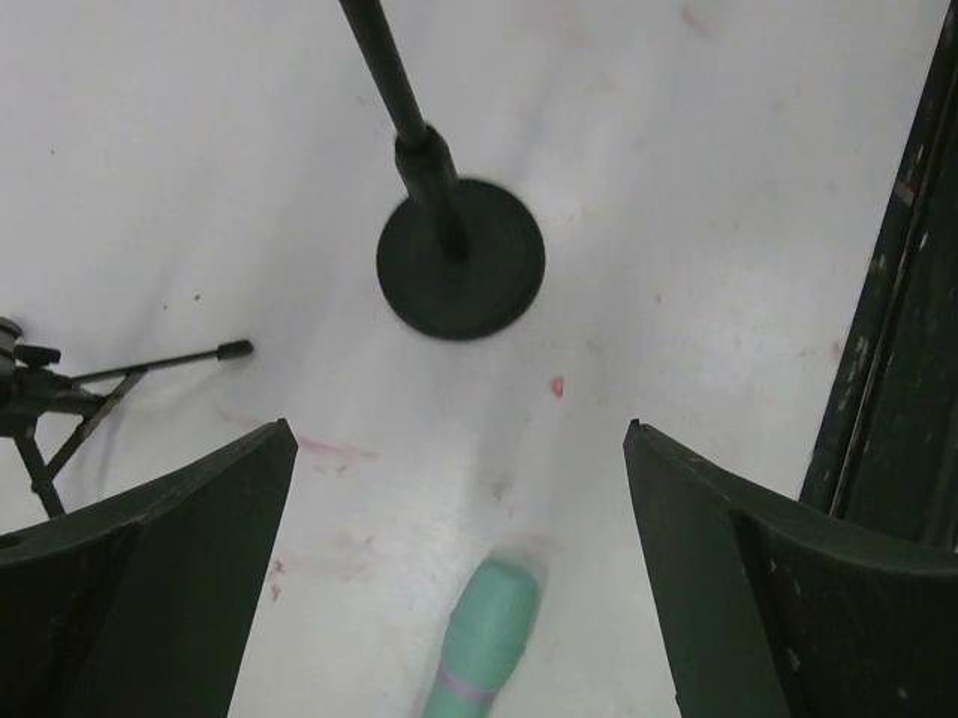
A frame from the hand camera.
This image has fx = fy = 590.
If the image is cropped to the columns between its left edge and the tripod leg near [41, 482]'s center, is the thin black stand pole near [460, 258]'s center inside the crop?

No.

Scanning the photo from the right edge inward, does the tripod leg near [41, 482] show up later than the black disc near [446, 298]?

Yes.

